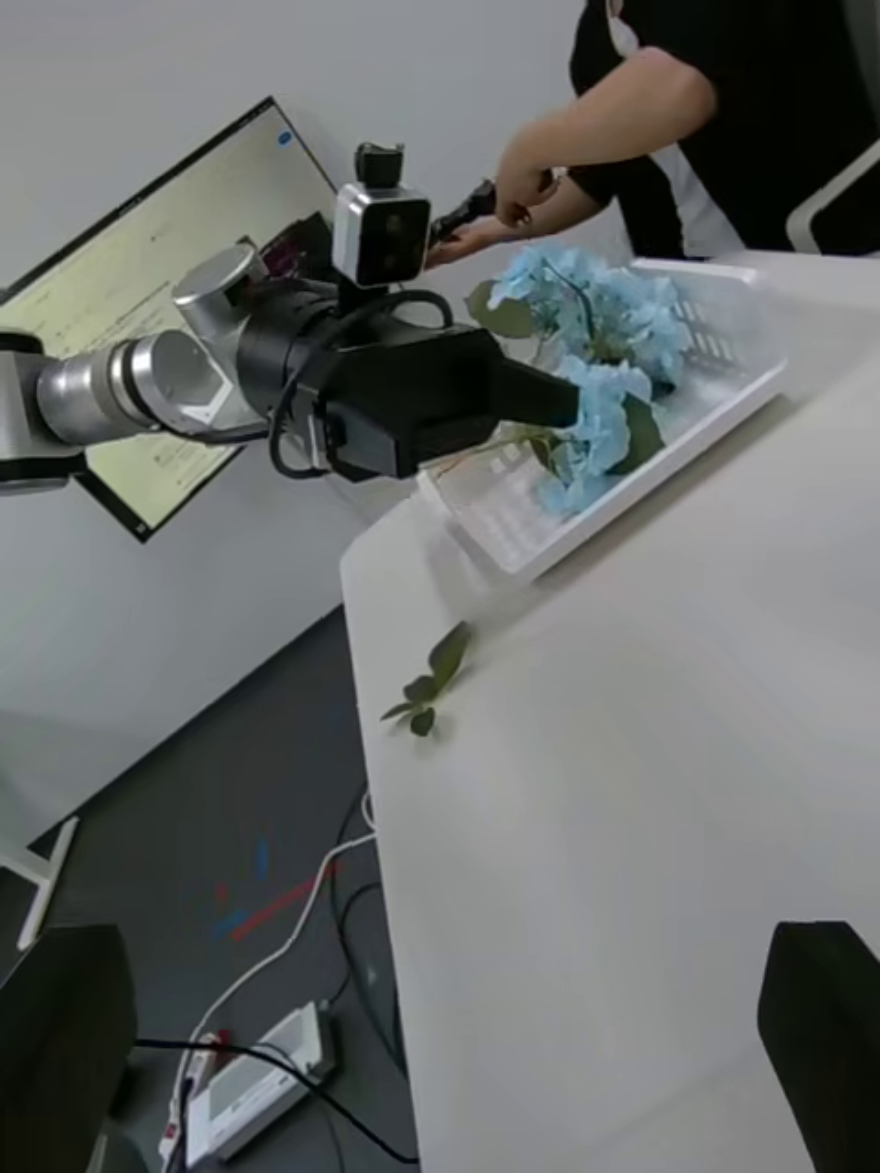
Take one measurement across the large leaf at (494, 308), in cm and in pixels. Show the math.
Physical span: about 9.4 cm
Opposite edges: (471, 292), (533, 335)
Apparent span = sqrt((533 - 471)^2 + (335 - 292)^2) = 75 px
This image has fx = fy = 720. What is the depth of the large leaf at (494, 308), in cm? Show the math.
Depth = focal length * physical span / apparent span = 720 * 9.4 / 75 = 90.2 cm
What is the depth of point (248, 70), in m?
2.006
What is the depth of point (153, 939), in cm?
207.6
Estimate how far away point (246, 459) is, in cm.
244.0
